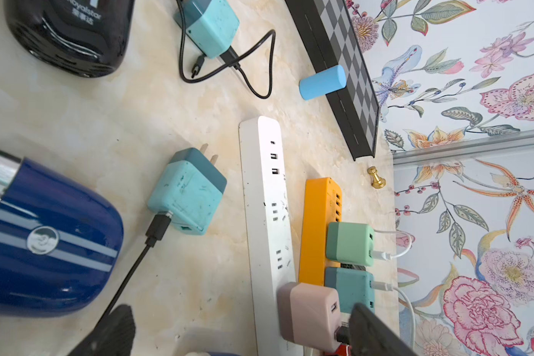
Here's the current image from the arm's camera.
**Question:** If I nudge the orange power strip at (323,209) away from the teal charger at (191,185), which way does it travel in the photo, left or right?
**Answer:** Right

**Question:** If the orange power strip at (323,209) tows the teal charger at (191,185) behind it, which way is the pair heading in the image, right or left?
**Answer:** Right

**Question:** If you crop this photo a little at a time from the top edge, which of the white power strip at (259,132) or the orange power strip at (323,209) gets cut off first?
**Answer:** The white power strip

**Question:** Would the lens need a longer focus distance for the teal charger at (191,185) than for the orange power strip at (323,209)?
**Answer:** No

